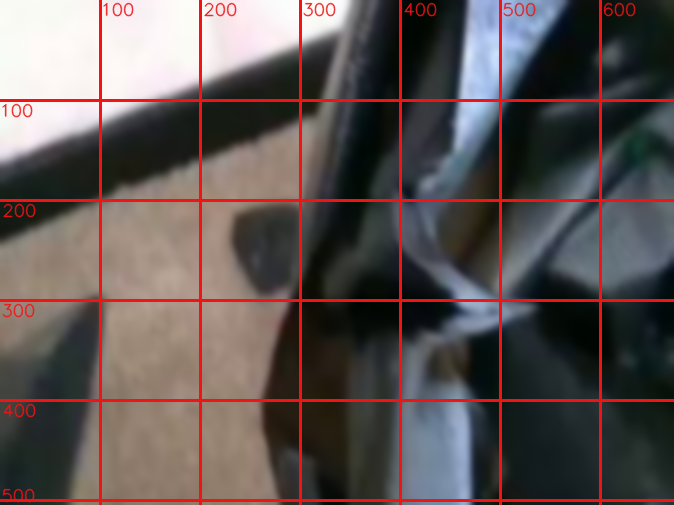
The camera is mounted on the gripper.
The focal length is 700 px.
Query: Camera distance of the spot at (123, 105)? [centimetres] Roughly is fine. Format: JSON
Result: {"answer_cm": 50}
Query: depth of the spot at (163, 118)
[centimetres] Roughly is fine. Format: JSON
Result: {"answer_cm": 51}
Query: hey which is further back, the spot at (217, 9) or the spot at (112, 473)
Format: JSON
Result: {"answer": "spot at (217, 9)"}
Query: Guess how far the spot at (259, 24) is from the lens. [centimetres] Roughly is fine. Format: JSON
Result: {"answer_cm": 52}
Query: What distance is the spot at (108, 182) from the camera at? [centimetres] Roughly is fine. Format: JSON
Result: {"answer_cm": 52}
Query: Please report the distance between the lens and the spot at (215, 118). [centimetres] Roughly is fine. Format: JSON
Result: {"answer_cm": 53}
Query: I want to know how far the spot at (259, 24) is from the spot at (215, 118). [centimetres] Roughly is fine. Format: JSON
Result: {"answer_cm": 6}
